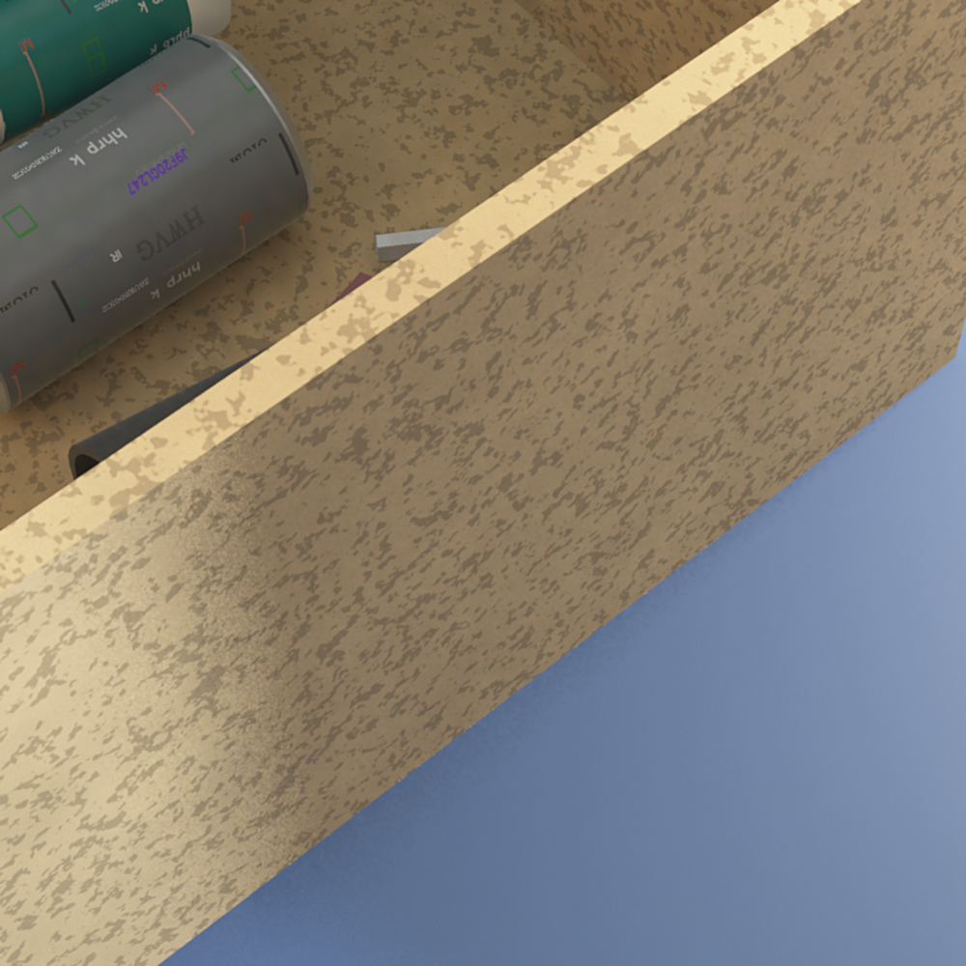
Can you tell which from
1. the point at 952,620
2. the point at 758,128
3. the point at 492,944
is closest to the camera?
the point at 758,128

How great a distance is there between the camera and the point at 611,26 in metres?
0.848

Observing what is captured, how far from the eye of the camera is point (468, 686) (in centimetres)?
73.5

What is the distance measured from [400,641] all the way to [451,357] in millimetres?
114

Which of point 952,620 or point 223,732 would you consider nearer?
point 223,732

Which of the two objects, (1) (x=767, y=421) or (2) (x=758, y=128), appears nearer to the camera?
(2) (x=758, y=128)

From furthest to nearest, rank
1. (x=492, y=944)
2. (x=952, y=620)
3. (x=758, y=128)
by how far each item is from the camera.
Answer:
(x=952, y=620) → (x=492, y=944) → (x=758, y=128)

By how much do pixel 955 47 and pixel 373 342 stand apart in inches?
7.47

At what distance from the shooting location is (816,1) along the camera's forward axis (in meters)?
0.608

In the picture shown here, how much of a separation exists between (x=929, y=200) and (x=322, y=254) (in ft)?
0.694

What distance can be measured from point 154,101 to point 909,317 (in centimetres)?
23.3

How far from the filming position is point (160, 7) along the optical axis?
812mm

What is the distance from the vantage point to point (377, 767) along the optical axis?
730mm

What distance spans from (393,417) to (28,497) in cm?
23.4

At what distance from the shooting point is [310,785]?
70.7 centimetres

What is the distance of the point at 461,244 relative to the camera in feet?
1.882

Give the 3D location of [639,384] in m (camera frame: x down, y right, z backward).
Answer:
(-0.025, 0.040, -0.673)

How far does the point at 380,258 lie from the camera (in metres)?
0.833

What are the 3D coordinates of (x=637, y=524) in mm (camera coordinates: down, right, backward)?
(11, 43, -736)

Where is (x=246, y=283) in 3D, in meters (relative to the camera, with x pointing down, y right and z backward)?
(-0.063, -0.075, -0.835)

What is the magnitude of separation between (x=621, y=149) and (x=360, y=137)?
0.289 meters

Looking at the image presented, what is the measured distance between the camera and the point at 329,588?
63.2 centimetres

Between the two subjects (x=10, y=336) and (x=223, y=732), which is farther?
(x=10, y=336)
